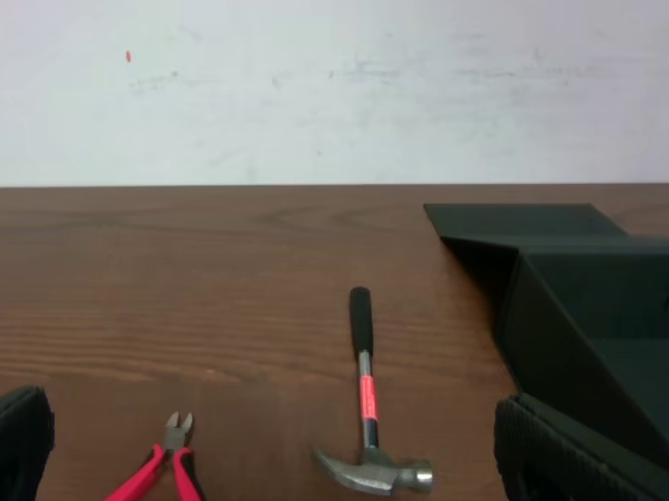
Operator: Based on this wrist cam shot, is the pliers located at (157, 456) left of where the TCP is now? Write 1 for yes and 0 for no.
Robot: 1
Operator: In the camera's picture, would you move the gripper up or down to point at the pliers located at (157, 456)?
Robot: down
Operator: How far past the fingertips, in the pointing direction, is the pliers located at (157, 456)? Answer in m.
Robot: 0.112
